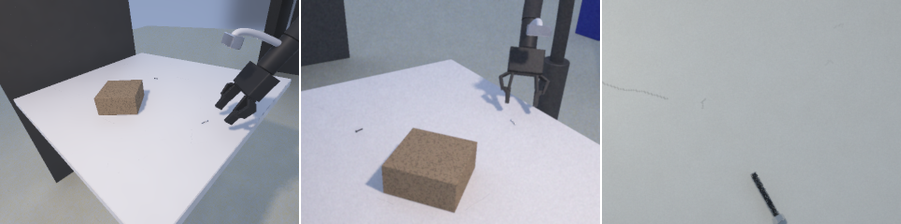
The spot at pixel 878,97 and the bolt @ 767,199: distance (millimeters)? The spot at pixel 878,97 and the bolt @ 767,199 are 70 mm apart.
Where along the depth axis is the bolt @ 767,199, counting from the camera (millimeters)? From the look of it, the bolt @ 767,199 is 207 mm from the camera.
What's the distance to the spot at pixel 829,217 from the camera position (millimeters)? The camera is separated from the spot at pixel 829,217 by 211 mm.
